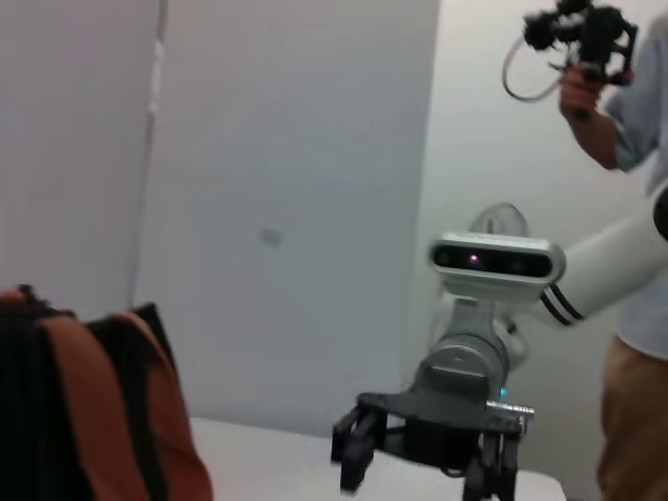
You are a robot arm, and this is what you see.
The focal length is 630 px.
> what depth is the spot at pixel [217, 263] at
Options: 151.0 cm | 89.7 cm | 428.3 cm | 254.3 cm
89.7 cm
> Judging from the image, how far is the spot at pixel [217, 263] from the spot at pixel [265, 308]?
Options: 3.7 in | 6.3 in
3.7 in
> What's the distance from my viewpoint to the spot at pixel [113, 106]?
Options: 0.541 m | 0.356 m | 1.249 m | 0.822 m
0.822 m
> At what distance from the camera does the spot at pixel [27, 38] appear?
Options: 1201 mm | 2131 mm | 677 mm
677 mm
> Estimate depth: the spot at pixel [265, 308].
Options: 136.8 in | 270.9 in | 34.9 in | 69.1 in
34.9 in
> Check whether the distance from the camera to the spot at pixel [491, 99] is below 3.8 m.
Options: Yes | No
Yes
